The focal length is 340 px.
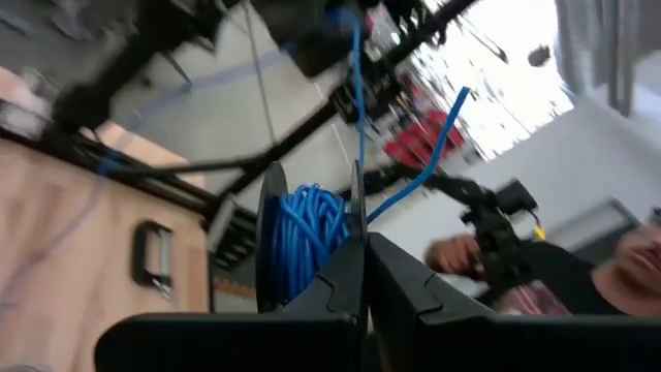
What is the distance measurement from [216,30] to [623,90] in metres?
3.640

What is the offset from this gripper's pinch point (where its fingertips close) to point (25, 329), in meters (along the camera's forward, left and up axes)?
(0.361, 0.446, -0.180)

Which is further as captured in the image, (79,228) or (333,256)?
(79,228)

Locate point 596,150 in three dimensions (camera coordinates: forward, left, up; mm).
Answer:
(3054, -2438, 355)

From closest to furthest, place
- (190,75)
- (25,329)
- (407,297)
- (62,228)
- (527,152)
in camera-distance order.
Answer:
(407,297)
(25,329)
(62,228)
(190,75)
(527,152)

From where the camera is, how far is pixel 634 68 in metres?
2.789

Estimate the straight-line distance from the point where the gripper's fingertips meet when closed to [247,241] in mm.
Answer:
955

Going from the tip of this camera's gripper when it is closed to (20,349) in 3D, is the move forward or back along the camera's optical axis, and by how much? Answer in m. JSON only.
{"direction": "forward", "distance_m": 0.344}

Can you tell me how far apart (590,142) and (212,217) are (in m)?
3.553

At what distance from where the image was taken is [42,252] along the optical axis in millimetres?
539

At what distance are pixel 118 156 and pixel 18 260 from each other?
29.3 cm

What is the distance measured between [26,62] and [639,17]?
153.65 inches

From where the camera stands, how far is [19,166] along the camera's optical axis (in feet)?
1.918

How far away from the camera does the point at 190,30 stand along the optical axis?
0.513 metres

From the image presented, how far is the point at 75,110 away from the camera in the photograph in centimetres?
60.4

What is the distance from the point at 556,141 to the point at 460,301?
12.831 ft

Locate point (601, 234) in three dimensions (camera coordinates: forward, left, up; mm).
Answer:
(2866, -2333, -392)

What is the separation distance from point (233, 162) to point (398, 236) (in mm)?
3384

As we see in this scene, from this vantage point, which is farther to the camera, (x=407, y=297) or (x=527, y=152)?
(x=527, y=152)

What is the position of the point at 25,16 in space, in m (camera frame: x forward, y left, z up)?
(1.751, 1.619, 0.910)

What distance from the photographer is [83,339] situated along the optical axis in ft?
1.693

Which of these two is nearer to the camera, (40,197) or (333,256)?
(333,256)

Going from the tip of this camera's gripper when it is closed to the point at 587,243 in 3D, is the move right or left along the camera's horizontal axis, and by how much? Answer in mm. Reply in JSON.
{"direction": "right", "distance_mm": 2229}

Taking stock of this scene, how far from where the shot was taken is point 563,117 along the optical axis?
3.278 metres

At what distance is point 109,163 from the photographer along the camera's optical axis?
0.712 m

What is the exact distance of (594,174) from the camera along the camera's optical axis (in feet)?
9.909

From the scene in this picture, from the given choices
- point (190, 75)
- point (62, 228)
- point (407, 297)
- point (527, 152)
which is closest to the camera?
point (407, 297)
